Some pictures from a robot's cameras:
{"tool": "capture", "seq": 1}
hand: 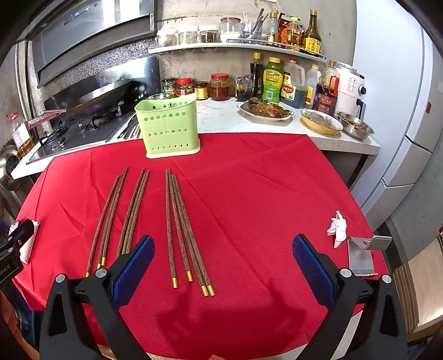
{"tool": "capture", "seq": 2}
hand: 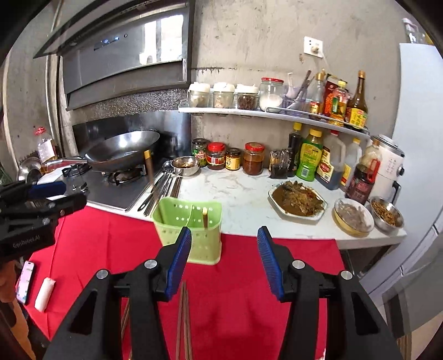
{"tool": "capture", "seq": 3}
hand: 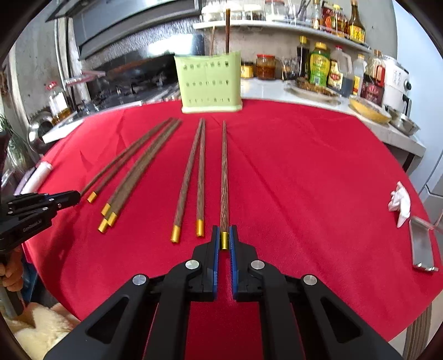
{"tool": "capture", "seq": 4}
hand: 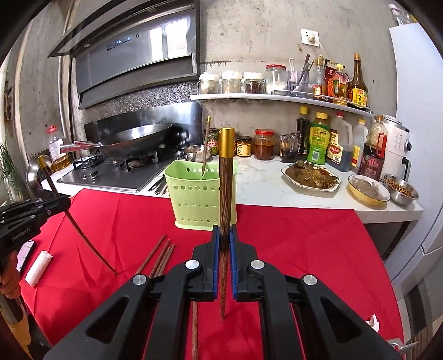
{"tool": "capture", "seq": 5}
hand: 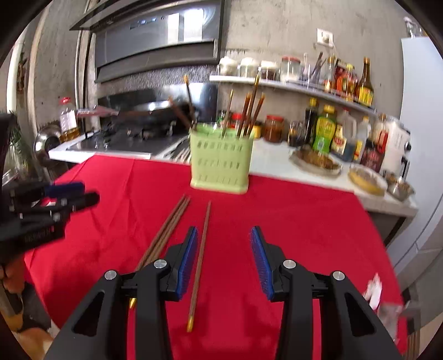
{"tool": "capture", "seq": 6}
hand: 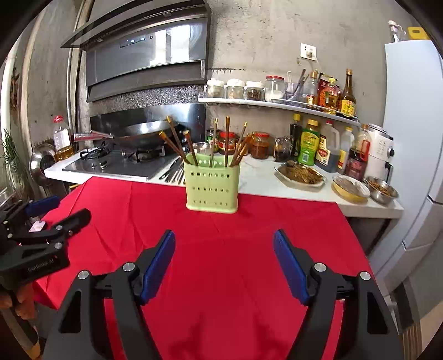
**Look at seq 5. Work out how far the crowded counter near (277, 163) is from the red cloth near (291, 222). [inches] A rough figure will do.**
Roughly 12 inches.

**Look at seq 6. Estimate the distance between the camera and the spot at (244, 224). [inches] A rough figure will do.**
Roughly 17 inches.

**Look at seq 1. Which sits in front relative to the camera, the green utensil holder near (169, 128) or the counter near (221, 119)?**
The green utensil holder.

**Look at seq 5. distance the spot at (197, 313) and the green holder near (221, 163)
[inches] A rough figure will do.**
Roughly 12 inches.

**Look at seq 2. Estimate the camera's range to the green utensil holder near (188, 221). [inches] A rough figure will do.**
Roughly 15 inches.

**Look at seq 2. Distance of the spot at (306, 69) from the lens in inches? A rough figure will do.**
Roughly 21 inches.

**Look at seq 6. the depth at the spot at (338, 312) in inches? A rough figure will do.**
Roughly 8 inches.

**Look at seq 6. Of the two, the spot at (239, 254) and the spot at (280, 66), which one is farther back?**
The spot at (280, 66).

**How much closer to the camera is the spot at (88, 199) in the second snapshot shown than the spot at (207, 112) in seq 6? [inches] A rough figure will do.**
12 inches.

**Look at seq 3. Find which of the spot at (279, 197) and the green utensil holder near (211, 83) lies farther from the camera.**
The green utensil holder near (211, 83).

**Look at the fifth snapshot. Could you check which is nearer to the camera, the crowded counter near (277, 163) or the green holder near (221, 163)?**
The green holder.

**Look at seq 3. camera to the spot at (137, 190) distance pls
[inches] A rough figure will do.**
Roughly 8 inches.

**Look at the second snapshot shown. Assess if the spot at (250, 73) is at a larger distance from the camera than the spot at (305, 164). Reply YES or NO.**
NO.

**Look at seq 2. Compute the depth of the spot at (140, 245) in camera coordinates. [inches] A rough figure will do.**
Roughly 16 inches.

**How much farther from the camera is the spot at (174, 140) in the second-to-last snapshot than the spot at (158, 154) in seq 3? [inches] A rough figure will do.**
18 inches.

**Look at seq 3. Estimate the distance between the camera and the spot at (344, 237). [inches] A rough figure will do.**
Roughly 5 inches.

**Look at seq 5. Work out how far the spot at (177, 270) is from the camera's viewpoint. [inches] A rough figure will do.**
Roughly 3 inches.

